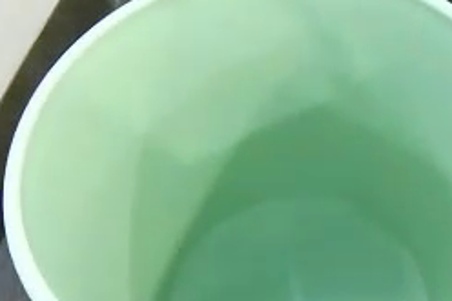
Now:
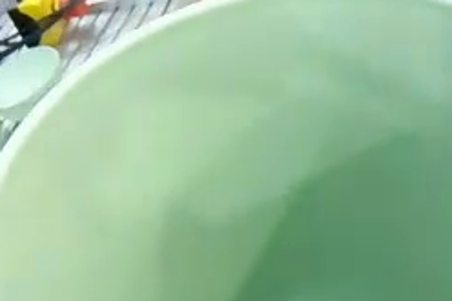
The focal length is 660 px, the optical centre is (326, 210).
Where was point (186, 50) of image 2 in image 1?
moved
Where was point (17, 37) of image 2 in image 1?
out of view
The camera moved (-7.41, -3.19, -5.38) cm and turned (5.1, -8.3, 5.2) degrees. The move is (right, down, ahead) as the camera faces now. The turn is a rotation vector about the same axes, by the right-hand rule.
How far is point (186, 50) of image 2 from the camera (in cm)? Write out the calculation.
Match in image 1: it moved, so can't triangulate
Depth by eye ≈ 11.7 cm
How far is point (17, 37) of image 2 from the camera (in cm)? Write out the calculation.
Match in image 1: out of view, so can't triangulate
Depth by eye ≈ 86.8 cm
